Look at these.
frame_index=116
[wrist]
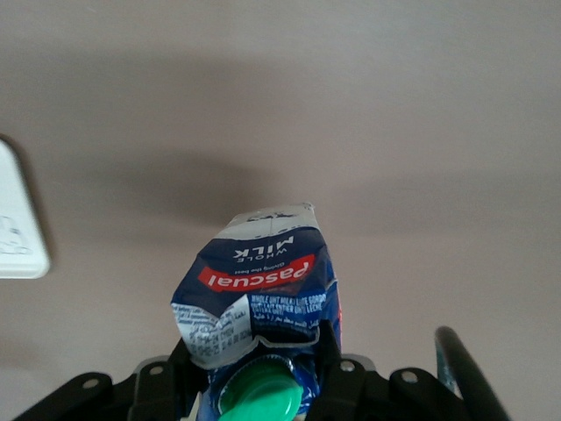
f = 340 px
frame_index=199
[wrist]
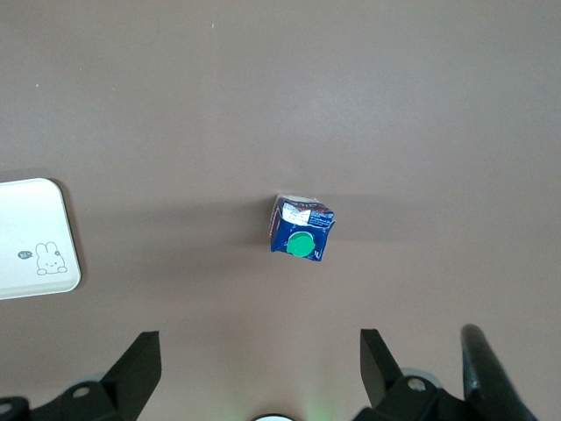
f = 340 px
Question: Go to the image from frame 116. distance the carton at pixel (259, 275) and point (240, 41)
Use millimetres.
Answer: 330 mm.

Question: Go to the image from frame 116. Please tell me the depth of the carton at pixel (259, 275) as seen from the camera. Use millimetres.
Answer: 135 mm.

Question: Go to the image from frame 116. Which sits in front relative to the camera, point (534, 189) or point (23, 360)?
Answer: Point (534, 189).

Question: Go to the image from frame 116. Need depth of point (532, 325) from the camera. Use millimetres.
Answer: 559 mm.

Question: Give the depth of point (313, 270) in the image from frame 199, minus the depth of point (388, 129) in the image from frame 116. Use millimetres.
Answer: 220 mm.

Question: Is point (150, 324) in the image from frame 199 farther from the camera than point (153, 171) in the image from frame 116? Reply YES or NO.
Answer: YES.

